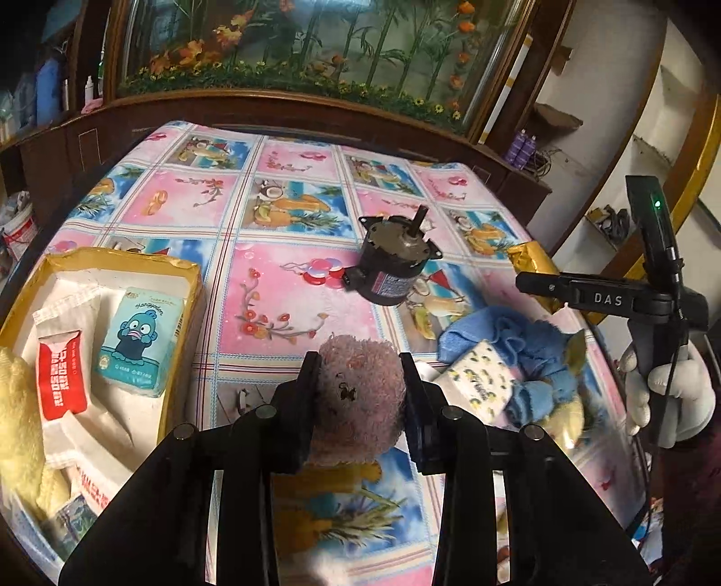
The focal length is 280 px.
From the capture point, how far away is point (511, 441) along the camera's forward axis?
0.067m

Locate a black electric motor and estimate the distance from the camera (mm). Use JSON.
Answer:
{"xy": [394, 266], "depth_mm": 222}

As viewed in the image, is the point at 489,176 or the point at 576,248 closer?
the point at 576,248

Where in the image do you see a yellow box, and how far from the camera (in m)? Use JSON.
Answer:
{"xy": [184, 280], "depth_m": 0.174}

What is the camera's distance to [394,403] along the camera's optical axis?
0.316 ft

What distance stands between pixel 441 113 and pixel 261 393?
1.462 m

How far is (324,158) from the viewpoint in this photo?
452 mm

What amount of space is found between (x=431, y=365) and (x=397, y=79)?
1.330 metres

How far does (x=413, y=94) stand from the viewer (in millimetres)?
1073

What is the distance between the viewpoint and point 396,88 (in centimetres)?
104.2

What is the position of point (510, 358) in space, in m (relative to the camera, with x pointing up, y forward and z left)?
(-0.066, 0.251, -0.158)

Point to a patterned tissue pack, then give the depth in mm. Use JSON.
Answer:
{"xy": [480, 379], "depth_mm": 192}

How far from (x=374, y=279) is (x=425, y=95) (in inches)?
52.20

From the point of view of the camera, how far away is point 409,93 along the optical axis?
107.0cm

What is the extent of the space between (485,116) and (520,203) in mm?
564

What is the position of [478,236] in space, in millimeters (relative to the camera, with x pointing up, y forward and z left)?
(94, 415, -197)

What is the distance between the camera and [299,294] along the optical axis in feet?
0.787

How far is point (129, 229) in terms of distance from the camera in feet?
0.730

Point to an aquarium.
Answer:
(315, 50)

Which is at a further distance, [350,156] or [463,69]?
[463,69]

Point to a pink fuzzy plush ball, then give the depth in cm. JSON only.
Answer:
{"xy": [360, 397], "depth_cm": 9.7}

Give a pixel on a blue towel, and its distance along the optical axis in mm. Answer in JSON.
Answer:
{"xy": [500, 334], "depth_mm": 261}

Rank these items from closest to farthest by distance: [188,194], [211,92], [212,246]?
1. [212,246]
2. [188,194]
3. [211,92]
